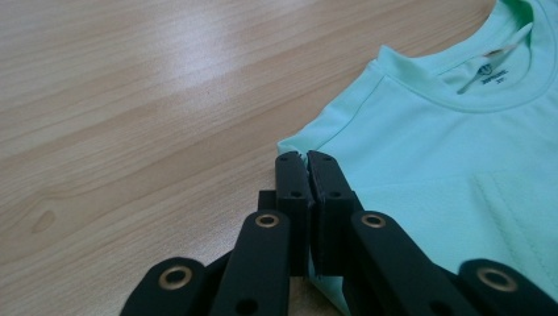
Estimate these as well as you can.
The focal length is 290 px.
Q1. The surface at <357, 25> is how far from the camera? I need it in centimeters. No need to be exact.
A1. Approximately 19 centimeters.

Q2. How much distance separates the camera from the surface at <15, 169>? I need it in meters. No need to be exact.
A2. Approximately 0.12 meters.

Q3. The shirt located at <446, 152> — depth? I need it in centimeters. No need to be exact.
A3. Approximately 12 centimeters.

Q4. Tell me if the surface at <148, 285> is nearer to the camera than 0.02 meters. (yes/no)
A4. No.

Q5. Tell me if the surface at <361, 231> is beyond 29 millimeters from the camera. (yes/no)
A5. Yes.

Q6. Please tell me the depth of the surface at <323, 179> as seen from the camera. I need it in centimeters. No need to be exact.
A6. Approximately 8 centimeters.

